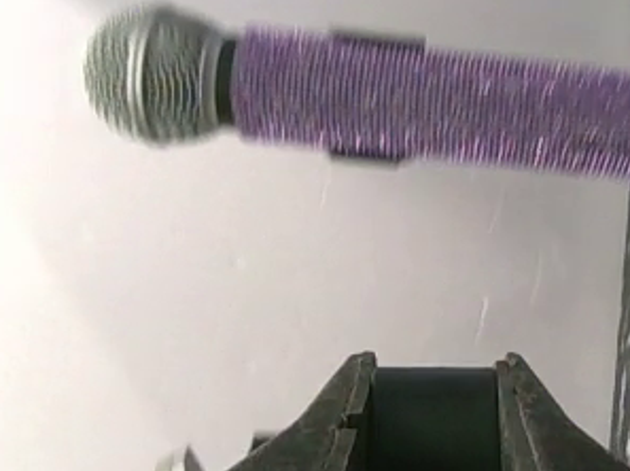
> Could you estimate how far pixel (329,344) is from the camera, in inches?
36.1
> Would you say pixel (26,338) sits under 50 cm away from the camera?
no
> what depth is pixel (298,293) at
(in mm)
919
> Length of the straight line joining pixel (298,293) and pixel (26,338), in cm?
28.6
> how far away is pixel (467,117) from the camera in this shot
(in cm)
28.8
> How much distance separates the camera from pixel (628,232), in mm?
848
